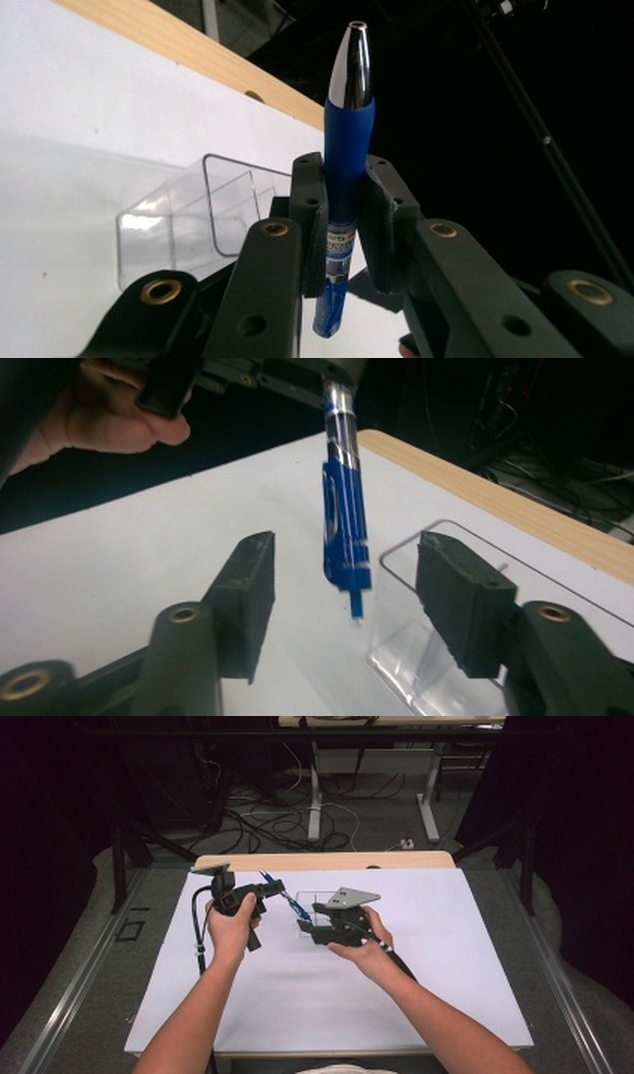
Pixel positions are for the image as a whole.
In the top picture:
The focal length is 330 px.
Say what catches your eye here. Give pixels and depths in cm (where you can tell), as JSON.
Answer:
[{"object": "clear box", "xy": [187, 217]}, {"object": "pen", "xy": [345, 180], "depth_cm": 9.9}]

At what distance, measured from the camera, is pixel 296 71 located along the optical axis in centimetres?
142.6

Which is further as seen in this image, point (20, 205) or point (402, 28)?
point (402, 28)

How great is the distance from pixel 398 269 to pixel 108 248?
0.217 m

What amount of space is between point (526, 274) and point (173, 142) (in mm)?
992

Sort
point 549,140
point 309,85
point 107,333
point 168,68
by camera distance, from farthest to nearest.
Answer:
point 309,85, point 549,140, point 168,68, point 107,333

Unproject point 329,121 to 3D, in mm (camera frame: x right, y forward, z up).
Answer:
(4, 91, 16)

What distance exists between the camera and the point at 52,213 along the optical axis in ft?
0.669

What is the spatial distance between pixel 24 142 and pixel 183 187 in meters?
0.113

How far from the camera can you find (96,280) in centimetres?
20.9

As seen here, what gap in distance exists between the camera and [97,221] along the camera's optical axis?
22.3 centimetres

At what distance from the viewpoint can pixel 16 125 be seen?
0.207 m

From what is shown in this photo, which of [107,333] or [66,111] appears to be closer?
[107,333]

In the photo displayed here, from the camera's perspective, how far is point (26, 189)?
0.198m

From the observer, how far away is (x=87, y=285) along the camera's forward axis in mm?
204

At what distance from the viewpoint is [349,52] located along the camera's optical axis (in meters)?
0.080

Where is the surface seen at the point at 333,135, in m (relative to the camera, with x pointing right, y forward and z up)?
(0.005, 0.092, 0.013)

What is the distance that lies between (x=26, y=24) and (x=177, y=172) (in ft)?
0.488
